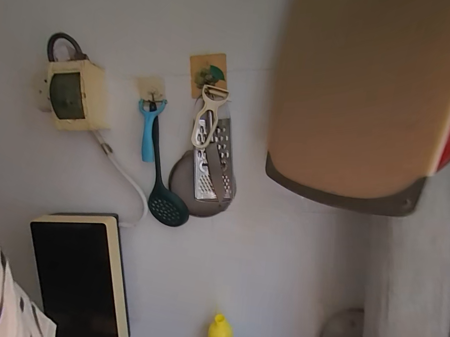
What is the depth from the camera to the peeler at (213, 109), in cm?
48.3
